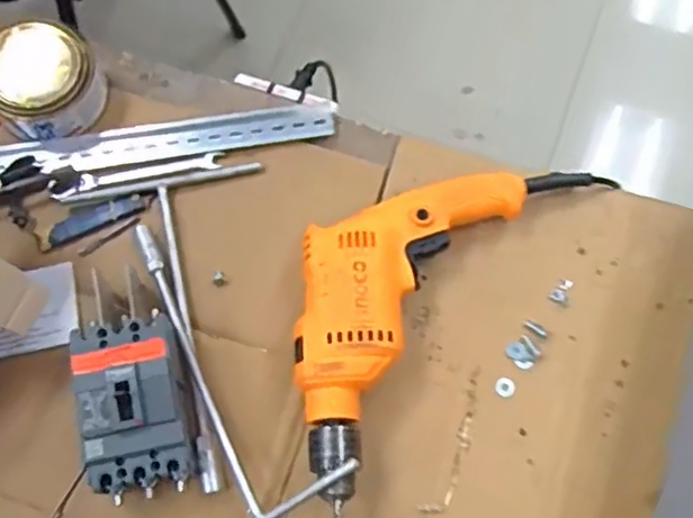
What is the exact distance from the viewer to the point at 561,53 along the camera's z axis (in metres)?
1.48

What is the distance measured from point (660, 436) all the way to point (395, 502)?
0.757ft

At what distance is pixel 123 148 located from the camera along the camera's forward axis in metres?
0.68

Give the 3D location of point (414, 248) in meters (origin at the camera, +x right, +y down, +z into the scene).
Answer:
(0.059, -0.007, 0.603)

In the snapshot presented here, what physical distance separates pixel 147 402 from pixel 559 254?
373 millimetres

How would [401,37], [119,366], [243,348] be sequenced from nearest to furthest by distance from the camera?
[119,366] → [243,348] → [401,37]

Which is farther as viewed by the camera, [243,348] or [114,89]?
[114,89]

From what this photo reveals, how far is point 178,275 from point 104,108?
192mm

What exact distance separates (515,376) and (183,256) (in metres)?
0.31

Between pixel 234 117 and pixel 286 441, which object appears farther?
pixel 234 117

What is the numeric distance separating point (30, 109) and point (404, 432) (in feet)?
1.42

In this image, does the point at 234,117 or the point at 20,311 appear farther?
the point at 234,117

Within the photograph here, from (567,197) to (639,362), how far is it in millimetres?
163

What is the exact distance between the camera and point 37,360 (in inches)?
23.72

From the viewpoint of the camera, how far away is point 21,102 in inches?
25.50

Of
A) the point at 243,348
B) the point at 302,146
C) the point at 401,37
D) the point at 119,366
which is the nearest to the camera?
the point at 119,366

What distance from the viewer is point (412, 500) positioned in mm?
553

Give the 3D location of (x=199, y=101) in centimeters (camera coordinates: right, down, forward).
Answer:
(-14.2, -15.0, 71.2)

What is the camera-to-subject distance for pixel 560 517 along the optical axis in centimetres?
55.0

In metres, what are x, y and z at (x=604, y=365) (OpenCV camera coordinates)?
(0.223, 0.093, 0.593)

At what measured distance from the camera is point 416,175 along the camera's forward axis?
68.3cm

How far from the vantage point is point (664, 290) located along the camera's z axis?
618 mm

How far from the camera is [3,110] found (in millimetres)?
670
